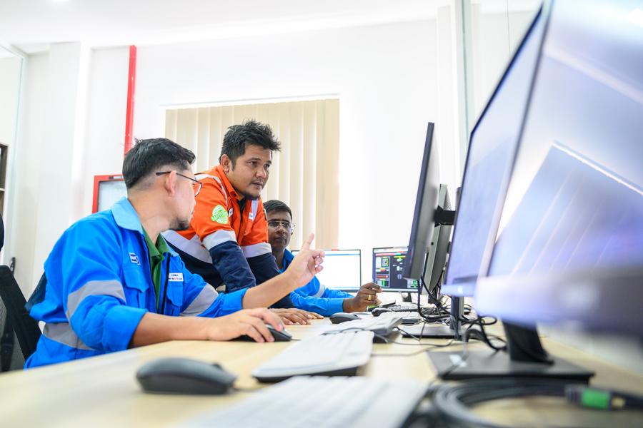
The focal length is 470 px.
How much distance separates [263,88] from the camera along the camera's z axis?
14.9 ft

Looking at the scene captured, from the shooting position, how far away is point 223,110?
4.59m

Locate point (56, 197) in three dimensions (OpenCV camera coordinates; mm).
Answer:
(-2535, -154, 4531)

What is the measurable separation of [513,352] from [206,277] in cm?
159

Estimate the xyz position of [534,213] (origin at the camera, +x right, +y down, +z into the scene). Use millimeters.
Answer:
(335, -1, 745)

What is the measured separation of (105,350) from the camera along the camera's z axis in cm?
112

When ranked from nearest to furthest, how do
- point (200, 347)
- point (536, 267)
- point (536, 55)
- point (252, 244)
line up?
point (536, 55) → point (536, 267) → point (200, 347) → point (252, 244)

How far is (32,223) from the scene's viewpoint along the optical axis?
466cm

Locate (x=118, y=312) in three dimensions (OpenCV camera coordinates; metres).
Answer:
(-0.45, 0.22, 1.04)

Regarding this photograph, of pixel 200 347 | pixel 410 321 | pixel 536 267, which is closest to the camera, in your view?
pixel 536 267

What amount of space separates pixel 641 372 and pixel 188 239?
1.70 metres

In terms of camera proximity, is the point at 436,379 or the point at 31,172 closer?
the point at 436,379

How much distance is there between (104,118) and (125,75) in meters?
0.49

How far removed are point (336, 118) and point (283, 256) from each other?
1834 mm

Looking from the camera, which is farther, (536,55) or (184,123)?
(184,123)

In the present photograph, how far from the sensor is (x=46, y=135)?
462 cm

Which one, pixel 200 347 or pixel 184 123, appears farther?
pixel 184 123

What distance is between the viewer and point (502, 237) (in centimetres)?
75

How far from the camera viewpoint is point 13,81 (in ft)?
15.7

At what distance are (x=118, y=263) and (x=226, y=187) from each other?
0.92m

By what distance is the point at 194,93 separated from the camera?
469cm

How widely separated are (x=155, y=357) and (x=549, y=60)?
2.55 feet

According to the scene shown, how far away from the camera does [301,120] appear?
14.6ft
